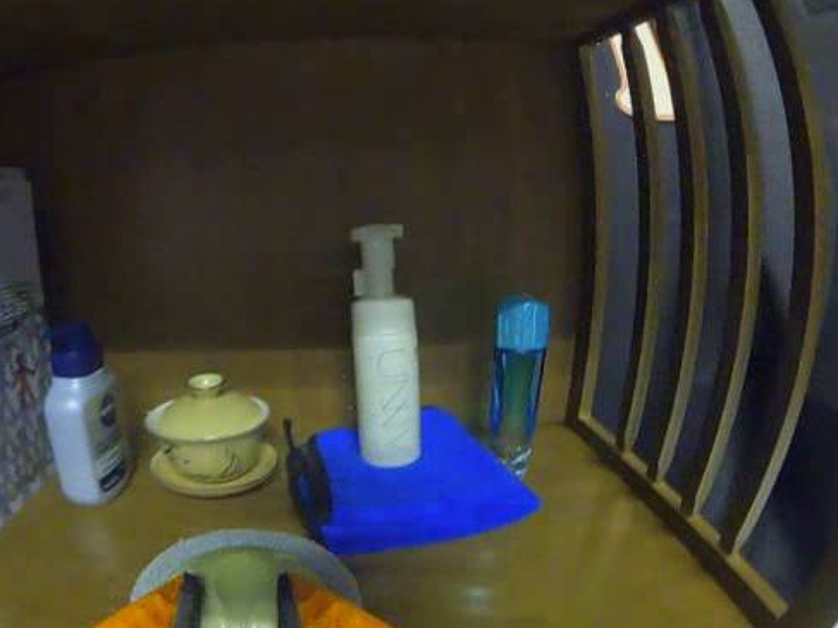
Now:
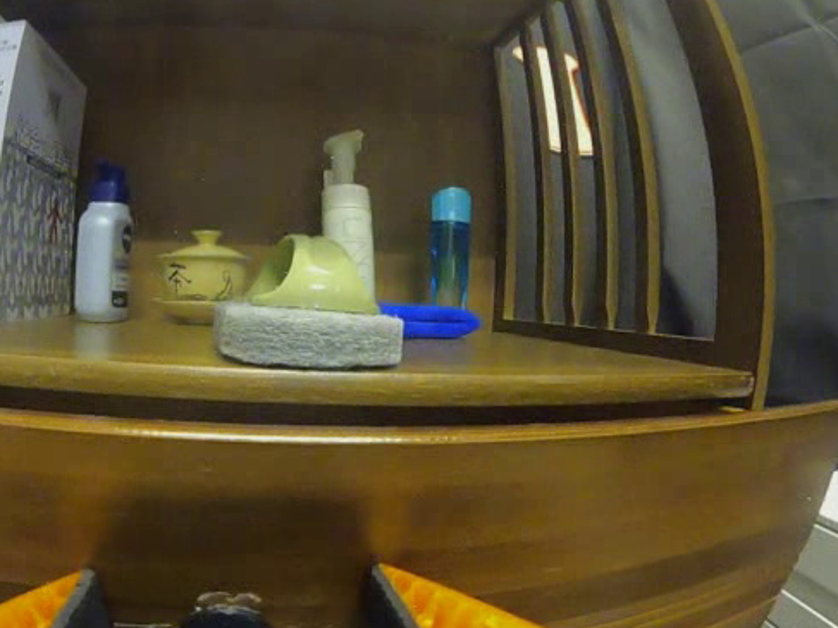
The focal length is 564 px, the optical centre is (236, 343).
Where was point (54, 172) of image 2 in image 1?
[5, 329]
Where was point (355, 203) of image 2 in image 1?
[395, 328]
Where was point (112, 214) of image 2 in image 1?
[80, 395]
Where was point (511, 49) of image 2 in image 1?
[609, 57]
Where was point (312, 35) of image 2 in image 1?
[324, 45]
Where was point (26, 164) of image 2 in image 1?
out of view
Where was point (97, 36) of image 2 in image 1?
[38, 83]
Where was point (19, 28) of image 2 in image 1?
out of view
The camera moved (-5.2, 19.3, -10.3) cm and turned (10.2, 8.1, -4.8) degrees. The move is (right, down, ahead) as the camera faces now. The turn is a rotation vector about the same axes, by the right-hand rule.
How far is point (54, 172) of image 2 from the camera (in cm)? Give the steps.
Same point in image 1: (5, 329)
Lens distortion: too large to triangulate
Estimated depth ≈ 42.2 cm
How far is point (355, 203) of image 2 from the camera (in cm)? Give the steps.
Same point in image 1: (395, 328)
Lens distortion: too large to triangulate
Estimated depth ≈ 45.3 cm
